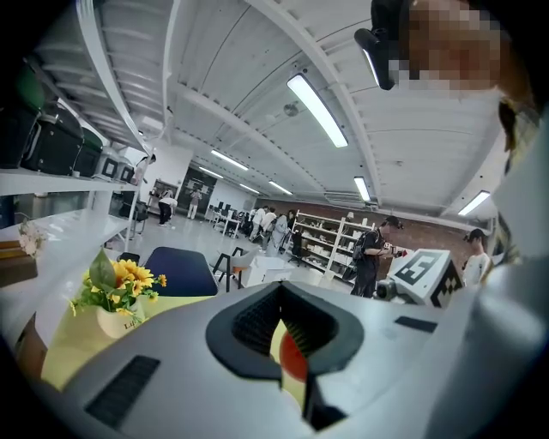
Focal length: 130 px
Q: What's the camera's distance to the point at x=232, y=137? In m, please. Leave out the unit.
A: 2.95
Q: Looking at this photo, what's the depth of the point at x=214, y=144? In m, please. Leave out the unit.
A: 3.51
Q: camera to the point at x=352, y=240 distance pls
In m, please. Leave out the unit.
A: 3.63
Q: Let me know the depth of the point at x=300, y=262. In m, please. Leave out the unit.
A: 4.49
